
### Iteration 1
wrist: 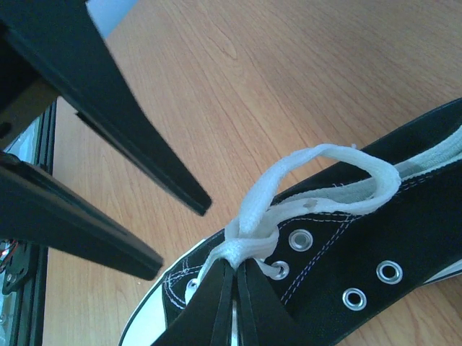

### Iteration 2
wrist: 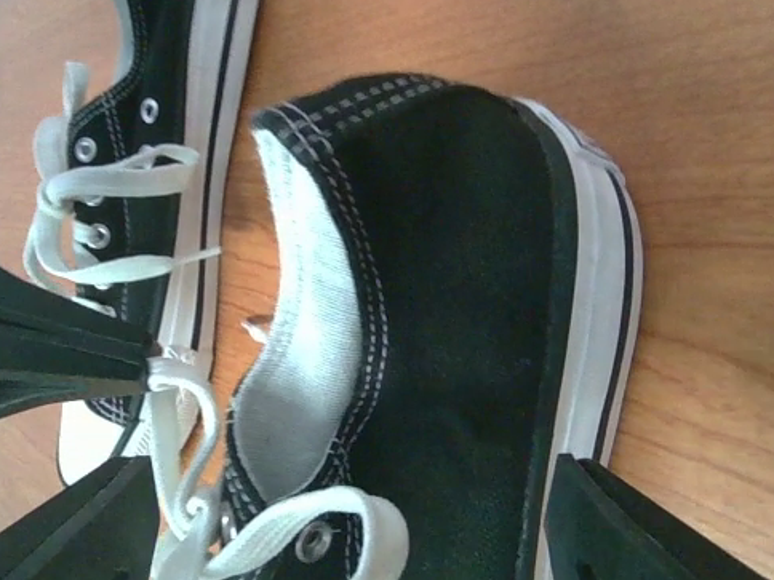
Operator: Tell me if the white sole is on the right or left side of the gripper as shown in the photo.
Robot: right
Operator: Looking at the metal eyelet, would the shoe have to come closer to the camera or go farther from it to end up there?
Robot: closer
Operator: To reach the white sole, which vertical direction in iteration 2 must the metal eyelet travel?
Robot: up
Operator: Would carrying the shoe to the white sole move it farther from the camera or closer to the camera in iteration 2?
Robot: closer
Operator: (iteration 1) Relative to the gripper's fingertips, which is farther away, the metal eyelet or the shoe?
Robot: the shoe
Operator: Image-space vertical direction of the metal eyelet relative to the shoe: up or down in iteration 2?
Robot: down
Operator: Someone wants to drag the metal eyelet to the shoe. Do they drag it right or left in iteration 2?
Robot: left
